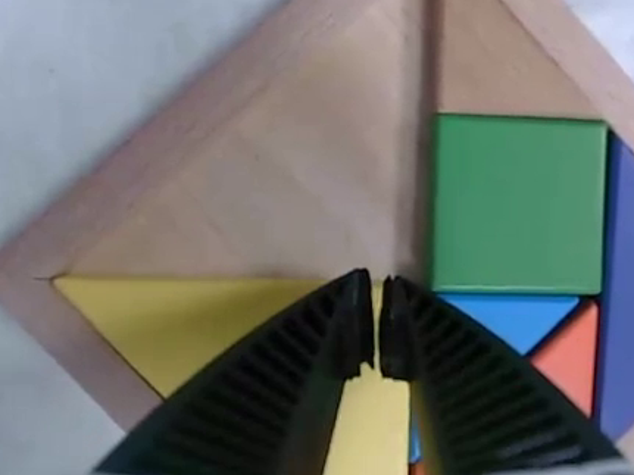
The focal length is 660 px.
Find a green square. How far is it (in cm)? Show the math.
Location: (519, 205)
Opposite edges: (514, 293), (521, 118)
Span in the image = sqrt((521 - 514)^2 + (293 - 118)^2) = 175 px
Physical span: about 3.5 cm
Depth = focal length * physical span / span in the image = 660 * 3.5 / 175 = 13.2 cm
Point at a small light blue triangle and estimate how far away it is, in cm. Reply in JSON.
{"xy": [514, 318], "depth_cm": 13.3}
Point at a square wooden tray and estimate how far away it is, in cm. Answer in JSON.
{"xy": [287, 159], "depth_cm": 13.4}
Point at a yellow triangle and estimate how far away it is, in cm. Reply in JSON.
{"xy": [184, 321], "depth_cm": 13.2}
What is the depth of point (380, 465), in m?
0.134
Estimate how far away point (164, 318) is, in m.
0.131
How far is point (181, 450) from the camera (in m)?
0.085
